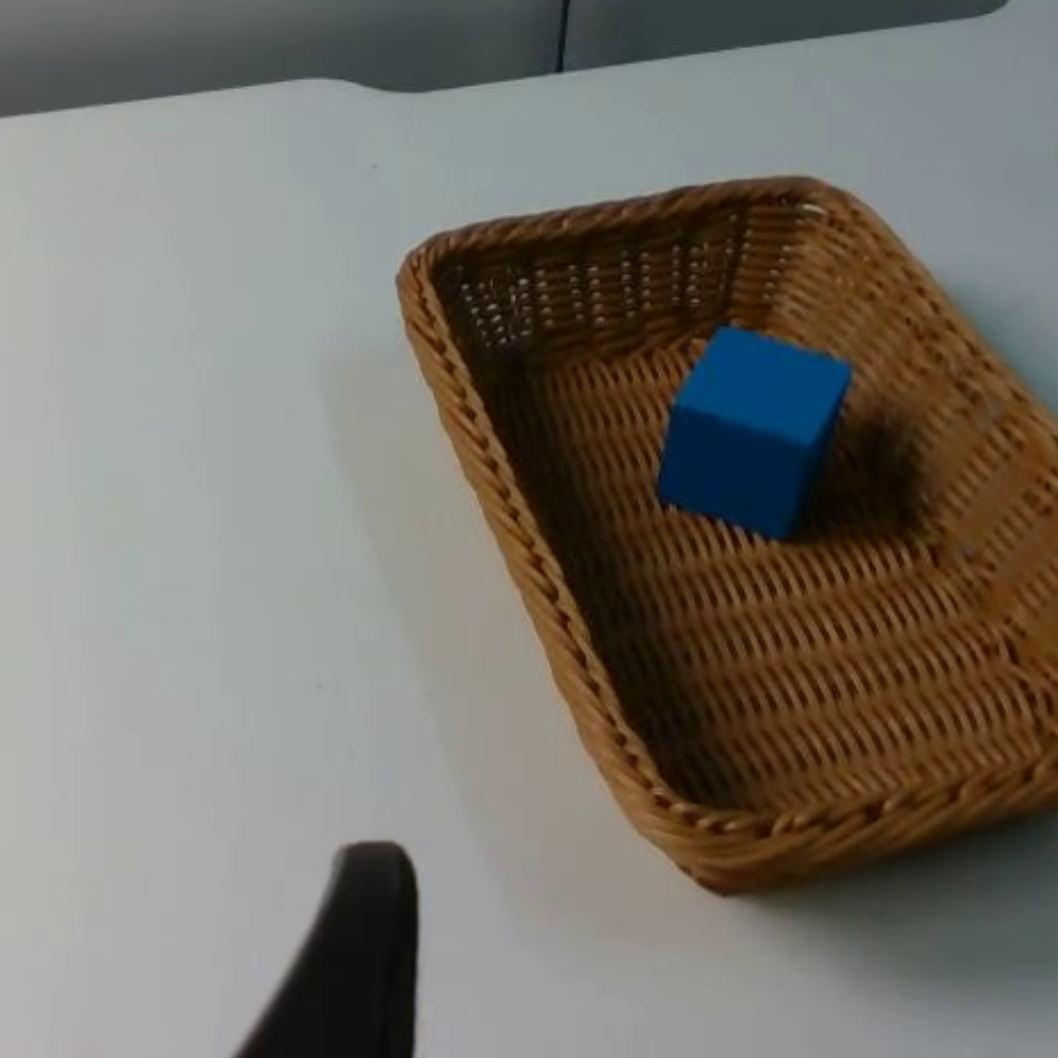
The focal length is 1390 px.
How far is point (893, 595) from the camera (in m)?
0.509
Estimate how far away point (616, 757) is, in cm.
40.0
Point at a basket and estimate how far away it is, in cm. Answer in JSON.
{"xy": [761, 539], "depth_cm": 52.9}
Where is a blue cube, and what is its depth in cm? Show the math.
Pixel: (750, 430)
Edges: (719, 519), (778, 340)
Apparent span = √((778 - 719)² + (519 - 340)²) = 188 px
Real span ≈ 7.0 cm
Distance = focal length × real span / apparent span = 1390 × 7.0 / 188 = 51.8 cm
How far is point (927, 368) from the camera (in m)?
0.534
